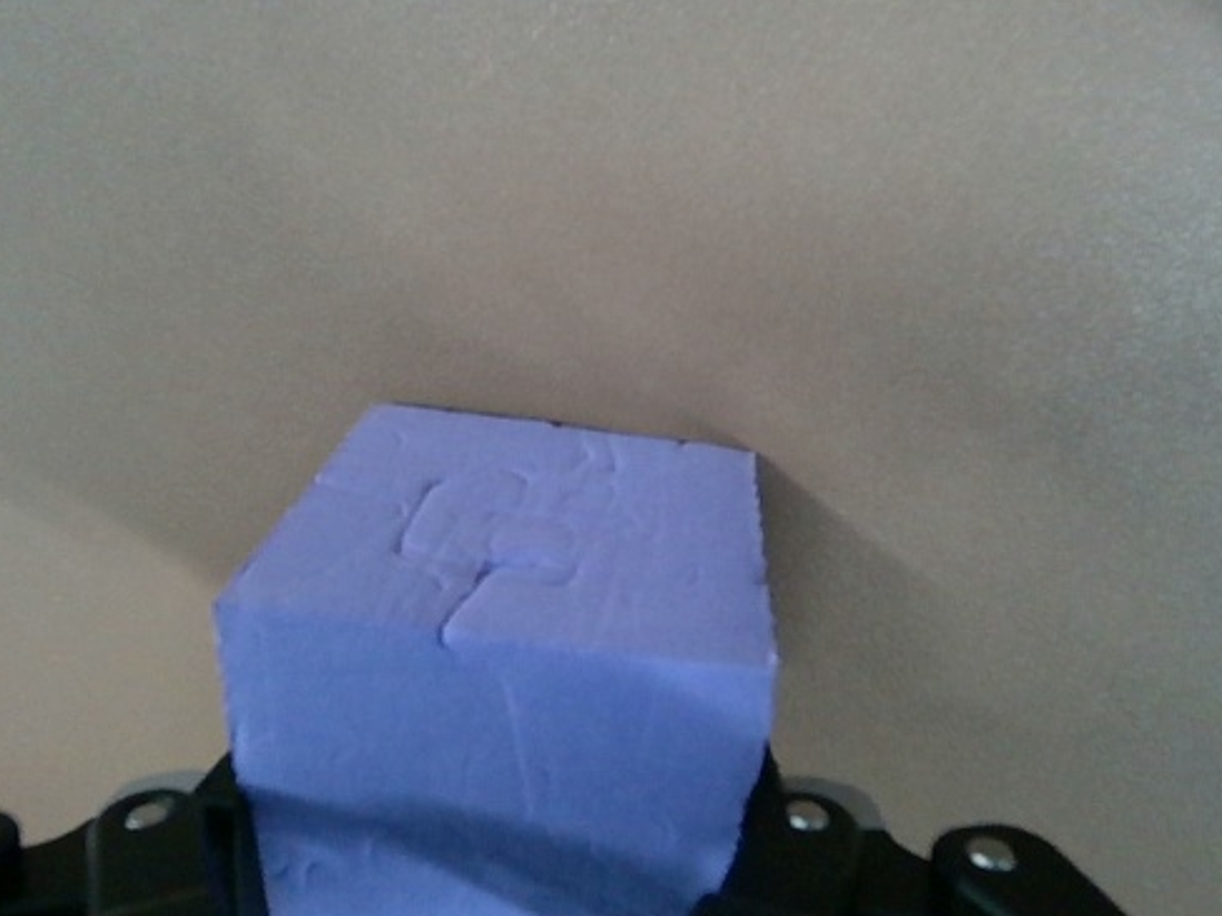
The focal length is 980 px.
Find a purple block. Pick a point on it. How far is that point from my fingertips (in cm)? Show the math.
Where the fingertips would meet: at (516, 750), depth ≈ 16.4 cm
Purple block: at (500, 648), depth ≈ 10.3 cm
Forward = object depth − fingertip depth = 10.3 − 16.4 = -6.1 cm
Right of the fingertips ≈ 0.2 cm
Down from the fingertips ≈ -3.4 cm
Straight-line distance = √(forward² + right² + down²) = √((-6.1)² + 0.2² + (-3.4)²) = 7.0 cm
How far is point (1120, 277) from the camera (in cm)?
13.4
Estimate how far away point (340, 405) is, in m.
0.17
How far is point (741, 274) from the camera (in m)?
0.15
